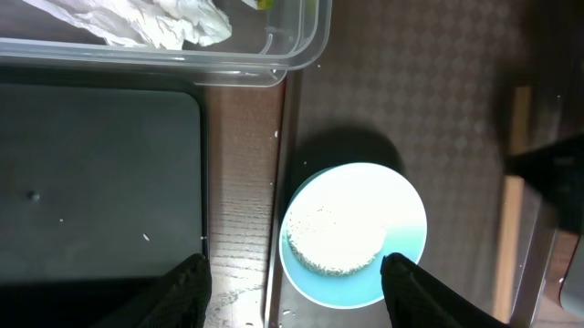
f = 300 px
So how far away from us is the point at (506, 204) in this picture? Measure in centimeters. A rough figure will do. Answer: 31 cm.
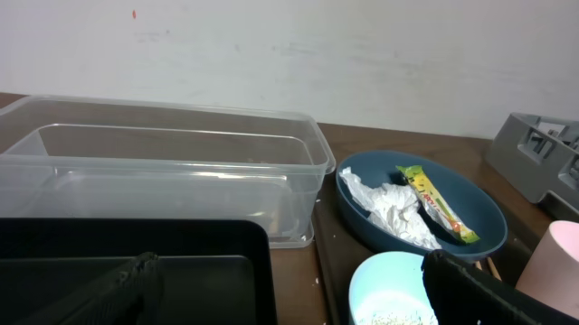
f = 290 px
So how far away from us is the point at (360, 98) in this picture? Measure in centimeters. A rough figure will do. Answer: 61 cm.
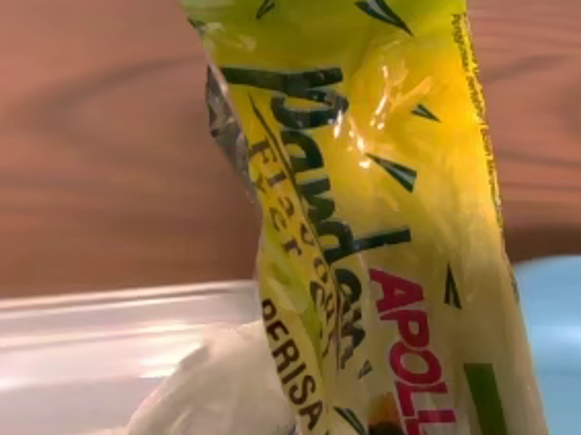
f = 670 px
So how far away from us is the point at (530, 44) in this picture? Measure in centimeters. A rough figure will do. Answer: 38 cm.
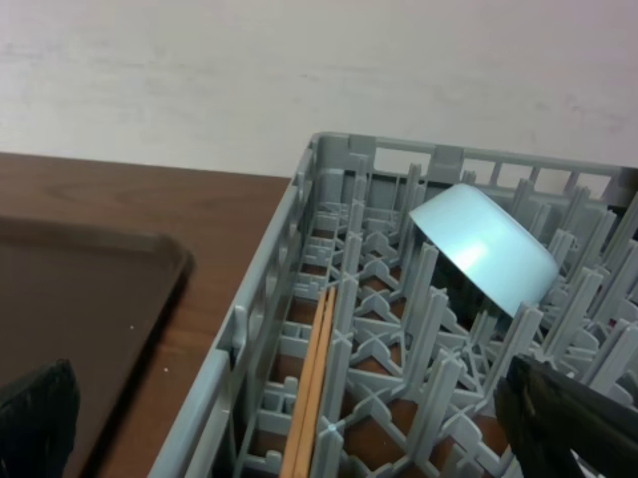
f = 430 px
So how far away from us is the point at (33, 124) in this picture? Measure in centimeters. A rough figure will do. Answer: 58 cm.
